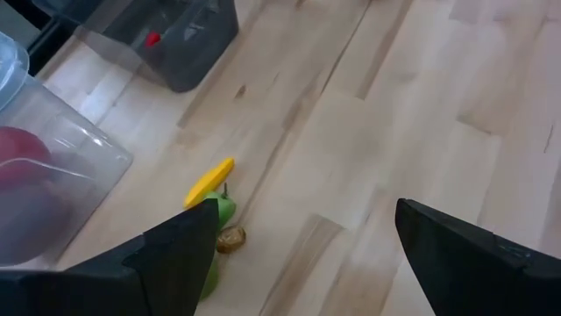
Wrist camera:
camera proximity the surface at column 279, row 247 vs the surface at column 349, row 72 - the surface at column 279, row 247
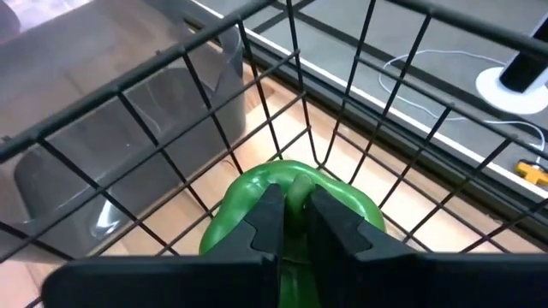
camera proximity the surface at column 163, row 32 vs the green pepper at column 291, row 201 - the green pepper at column 291, row 201
